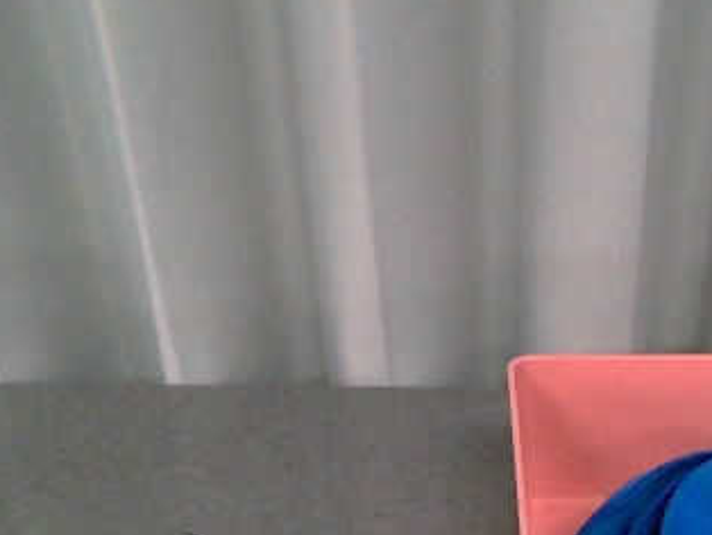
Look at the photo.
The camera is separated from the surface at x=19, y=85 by 0.689m.
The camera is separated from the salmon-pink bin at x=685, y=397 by 0.533m.
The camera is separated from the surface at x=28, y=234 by 0.735m.
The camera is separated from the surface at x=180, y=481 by 0.625m.
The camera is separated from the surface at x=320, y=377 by 0.759m.
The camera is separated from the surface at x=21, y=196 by 0.722m.
